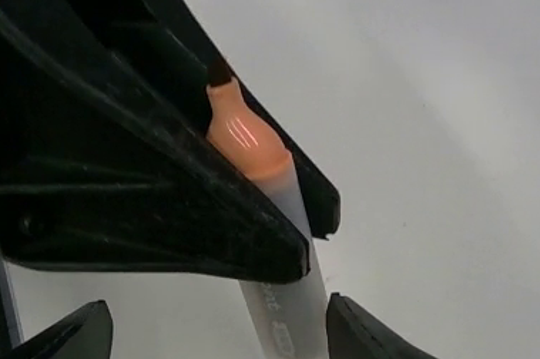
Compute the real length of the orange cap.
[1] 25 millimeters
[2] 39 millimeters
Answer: [1]
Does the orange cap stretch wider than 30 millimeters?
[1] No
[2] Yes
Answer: [1]
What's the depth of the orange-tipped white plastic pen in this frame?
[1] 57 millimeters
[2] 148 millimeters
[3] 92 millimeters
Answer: [2]
